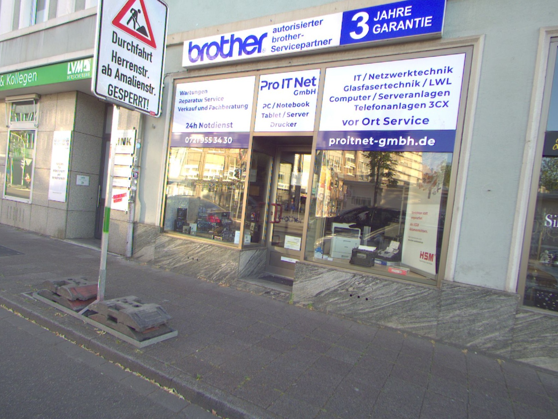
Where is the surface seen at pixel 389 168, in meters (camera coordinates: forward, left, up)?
(12.31, -3.85, 1.36)

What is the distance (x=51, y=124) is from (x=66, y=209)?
2.02m

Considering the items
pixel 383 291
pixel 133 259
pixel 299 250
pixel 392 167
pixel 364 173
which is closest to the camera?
pixel 383 291

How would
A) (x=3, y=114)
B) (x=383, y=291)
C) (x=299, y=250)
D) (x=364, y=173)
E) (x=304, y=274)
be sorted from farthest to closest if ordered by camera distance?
(x=364, y=173)
(x=3, y=114)
(x=299, y=250)
(x=304, y=274)
(x=383, y=291)

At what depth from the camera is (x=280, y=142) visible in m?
5.97

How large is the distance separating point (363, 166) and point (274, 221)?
7.43 m

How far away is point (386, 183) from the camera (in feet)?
54.0

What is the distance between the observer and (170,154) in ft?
20.2

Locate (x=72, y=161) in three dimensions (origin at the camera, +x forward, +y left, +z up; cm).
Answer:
(752, 466, 103)

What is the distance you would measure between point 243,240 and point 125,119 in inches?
139

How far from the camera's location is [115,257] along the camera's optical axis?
6.50 metres

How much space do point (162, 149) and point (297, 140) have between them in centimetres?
249

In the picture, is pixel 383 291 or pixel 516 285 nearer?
pixel 516 285

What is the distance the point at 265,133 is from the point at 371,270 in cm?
246

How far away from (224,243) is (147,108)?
2.55 metres

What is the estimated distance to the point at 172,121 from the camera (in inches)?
243

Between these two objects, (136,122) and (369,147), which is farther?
(136,122)

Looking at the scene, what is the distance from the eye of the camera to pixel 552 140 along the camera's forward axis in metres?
3.75

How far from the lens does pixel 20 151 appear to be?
336 inches

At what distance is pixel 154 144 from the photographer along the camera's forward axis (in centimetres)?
632

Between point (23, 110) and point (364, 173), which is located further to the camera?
point (364, 173)

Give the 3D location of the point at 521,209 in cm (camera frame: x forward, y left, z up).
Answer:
(382, -258, -1)

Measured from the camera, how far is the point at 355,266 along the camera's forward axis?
183 inches
